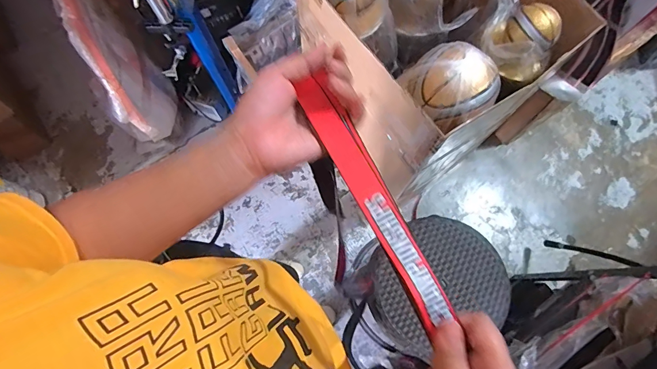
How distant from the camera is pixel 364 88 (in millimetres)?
784

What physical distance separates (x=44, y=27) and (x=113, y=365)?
6.152 ft

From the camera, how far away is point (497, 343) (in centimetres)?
28.5

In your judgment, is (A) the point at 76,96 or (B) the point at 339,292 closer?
(B) the point at 339,292

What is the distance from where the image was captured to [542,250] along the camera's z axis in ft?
4.435

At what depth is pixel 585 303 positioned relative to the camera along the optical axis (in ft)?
2.903

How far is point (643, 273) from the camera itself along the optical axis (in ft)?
2.604

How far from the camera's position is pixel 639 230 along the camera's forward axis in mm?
1382

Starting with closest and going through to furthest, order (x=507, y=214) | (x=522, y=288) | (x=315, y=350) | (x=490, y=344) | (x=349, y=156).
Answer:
(x=490, y=344), (x=349, y=156), (x=315, y=350), (x=522, y=288), (x=507, y=214)

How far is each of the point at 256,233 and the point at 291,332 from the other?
98.6 centimetres

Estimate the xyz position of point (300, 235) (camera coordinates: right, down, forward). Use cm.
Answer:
(-9.7, 17.6, 134.8)

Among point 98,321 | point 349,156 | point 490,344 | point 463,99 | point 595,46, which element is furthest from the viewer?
point 595,46

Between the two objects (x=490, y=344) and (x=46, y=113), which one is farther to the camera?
(x=46, y=113)

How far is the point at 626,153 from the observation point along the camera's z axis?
4.755ft

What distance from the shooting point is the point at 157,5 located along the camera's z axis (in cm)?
81.8

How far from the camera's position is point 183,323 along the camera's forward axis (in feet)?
0.814

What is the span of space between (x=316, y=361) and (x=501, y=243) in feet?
3.772

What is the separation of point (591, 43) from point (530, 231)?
64.5 centimetres

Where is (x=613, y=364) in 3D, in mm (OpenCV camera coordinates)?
(498, 315, 688)

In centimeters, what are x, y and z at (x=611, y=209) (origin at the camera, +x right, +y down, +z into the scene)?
(100.4, 8.9, 139.9)

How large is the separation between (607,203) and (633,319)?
74.2 centimetres

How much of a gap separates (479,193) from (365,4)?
884 mm

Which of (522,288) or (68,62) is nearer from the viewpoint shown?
(522,288)
